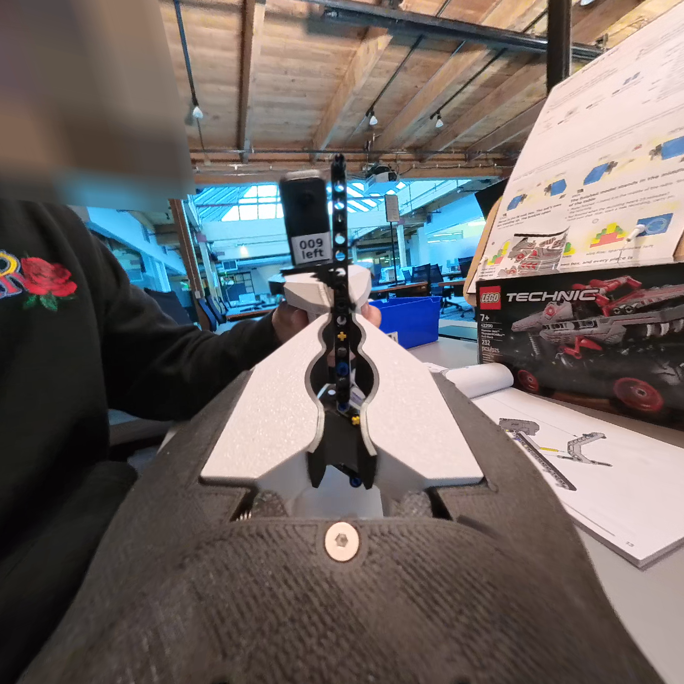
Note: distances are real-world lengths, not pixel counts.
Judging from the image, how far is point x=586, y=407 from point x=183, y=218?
576.3 cm
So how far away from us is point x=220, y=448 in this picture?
6.9 cm
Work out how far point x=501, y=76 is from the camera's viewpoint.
408.5 cm
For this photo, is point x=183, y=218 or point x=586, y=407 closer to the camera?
point x=586, y=407
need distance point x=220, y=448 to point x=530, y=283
36.0 cm
